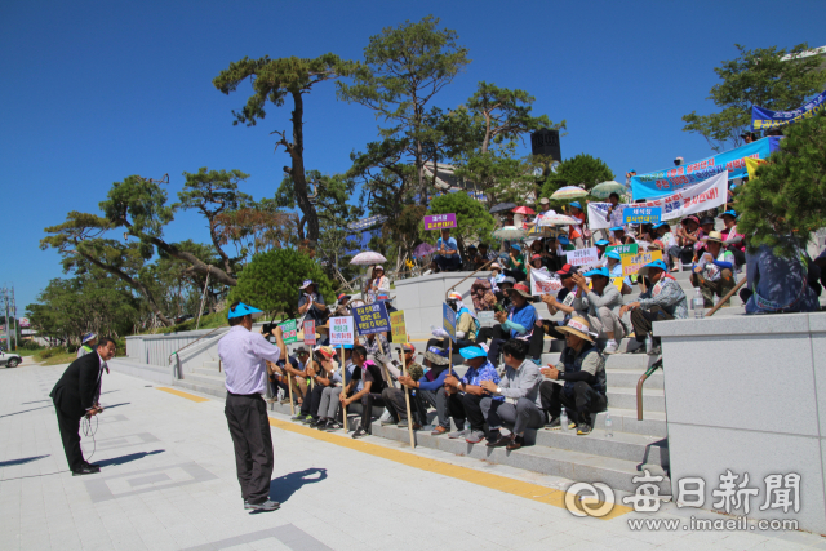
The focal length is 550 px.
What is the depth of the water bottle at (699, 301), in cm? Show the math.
Edge pixels: (695, 287), (700, 318)
Physical size ≈ 33.0 cm
Size in the image = √((700 - 695)² + (318 - 287)²) = 31 px
Distance = focal length × physical size / size in the image = 550 × 33.0 / 31 = 585.5 cm
